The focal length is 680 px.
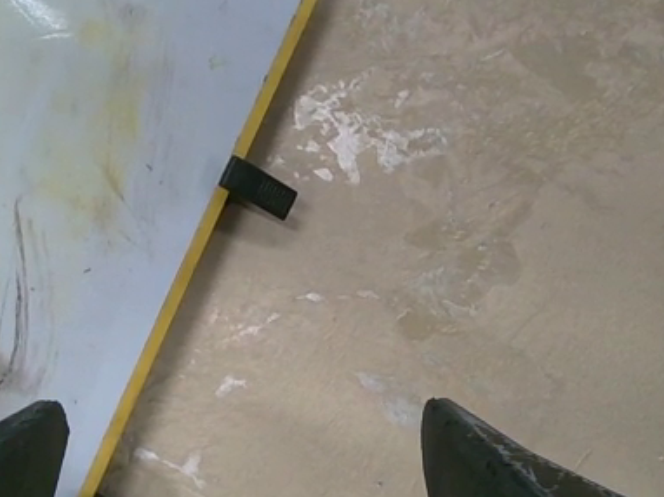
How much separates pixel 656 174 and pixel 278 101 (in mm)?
160

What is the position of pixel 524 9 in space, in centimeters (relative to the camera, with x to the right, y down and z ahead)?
(8.1, -10.2, 30.3)

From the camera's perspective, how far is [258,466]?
275mm

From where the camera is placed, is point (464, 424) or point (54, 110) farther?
point (54, 110)

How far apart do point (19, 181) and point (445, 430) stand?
0.572ft

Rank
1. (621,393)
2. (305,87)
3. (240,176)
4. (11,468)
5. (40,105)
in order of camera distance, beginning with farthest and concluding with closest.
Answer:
(305,87), (621,393), (240,176), (40,105), (11,468)

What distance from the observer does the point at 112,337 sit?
0.25 meters

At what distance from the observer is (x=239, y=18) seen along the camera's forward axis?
26.5cm

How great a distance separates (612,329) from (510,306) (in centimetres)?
4.2

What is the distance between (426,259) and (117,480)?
16.1 cm

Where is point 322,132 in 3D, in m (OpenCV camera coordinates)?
(-0.005, -0.049, 0.297)

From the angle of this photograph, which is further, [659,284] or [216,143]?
[659,284]

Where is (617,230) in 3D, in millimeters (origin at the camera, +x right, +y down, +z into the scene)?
(117, -7, 288)

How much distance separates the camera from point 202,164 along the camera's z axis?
262 millimetres

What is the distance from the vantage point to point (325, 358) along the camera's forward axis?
11.09 inches

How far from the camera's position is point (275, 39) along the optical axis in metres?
0.27

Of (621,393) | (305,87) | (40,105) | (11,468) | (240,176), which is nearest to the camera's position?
(11,468)

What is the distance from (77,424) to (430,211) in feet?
0.55

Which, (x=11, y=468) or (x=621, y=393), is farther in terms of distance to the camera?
(x=621, y=393)

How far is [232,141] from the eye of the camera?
0.27 metres

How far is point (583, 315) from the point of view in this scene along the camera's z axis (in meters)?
0.28

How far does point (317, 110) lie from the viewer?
29.8cm

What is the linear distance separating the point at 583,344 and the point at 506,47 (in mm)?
129
